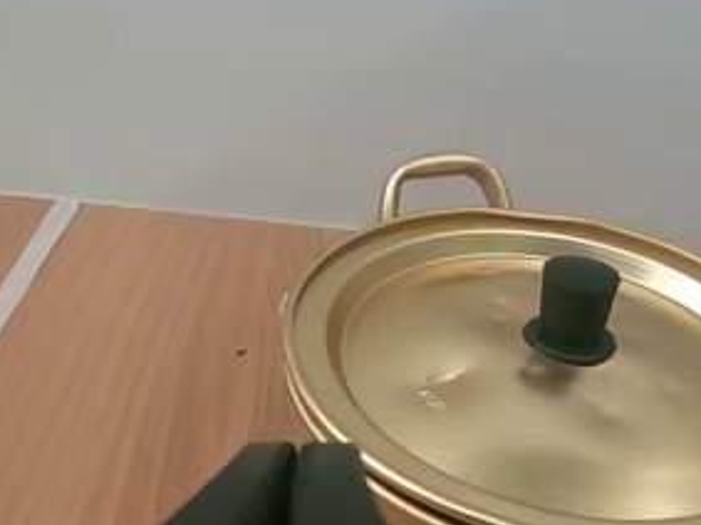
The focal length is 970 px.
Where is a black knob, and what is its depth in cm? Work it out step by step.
Pixel: (573, 308)
Edge pixels: (567, 365), (576, 256)
Apparent span = sqrt((576 - 567)^2 + (365 - 256)^2) = 109 px
Real span ≈ 3.2 cm
Depth = focal length * real span / apparent span = 970 * 3.2 / 109 = 28.5 cm
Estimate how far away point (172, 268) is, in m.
0.447
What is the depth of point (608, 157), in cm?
47.9
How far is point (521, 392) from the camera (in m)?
0.269
